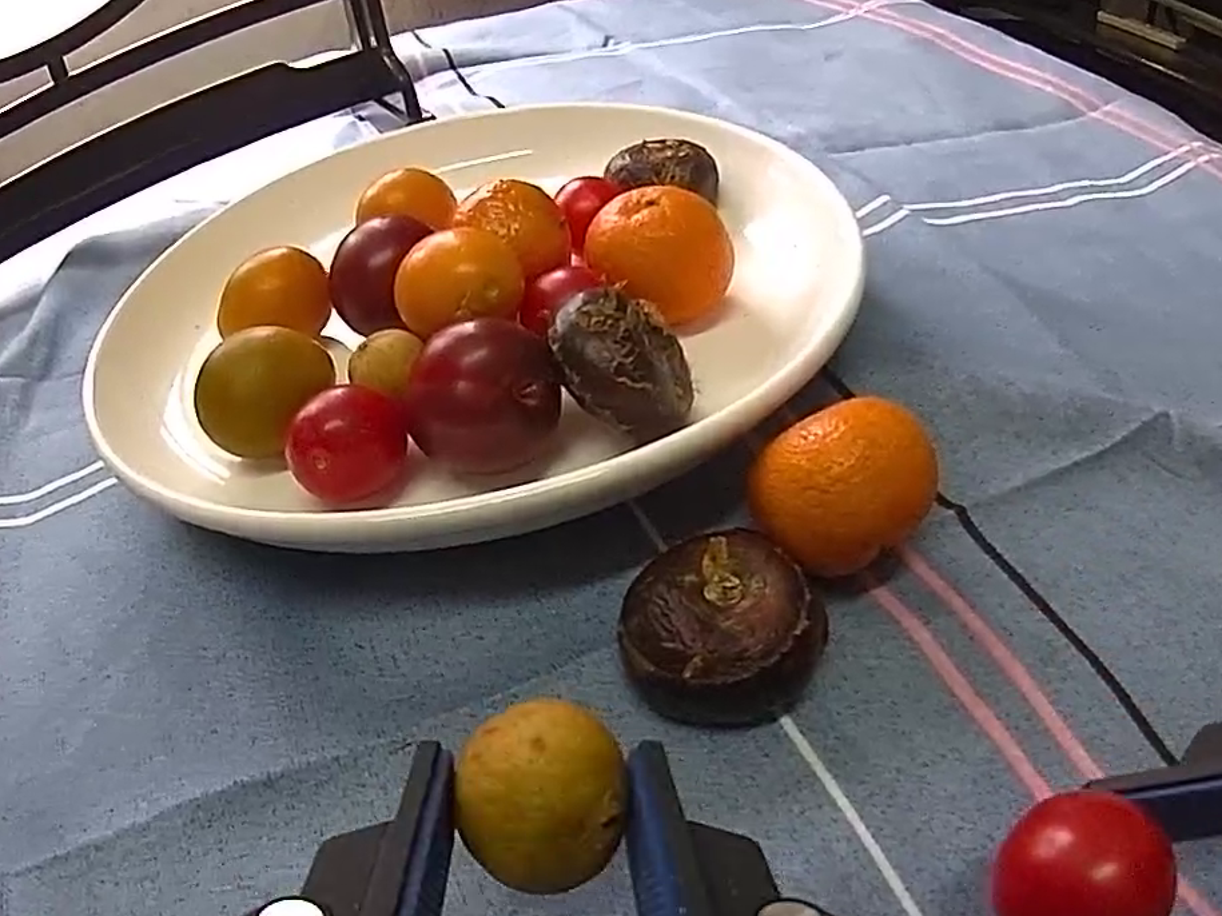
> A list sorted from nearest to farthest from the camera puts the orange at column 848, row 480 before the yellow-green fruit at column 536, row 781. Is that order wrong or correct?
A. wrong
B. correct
A
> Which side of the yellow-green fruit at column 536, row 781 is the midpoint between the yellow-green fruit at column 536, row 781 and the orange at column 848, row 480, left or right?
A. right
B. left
A
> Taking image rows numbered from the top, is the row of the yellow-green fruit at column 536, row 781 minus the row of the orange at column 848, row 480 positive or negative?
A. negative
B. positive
B
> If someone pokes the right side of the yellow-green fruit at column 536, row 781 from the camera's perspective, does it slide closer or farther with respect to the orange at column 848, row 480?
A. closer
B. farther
B
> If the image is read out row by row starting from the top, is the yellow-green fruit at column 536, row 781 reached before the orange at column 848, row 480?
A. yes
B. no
B
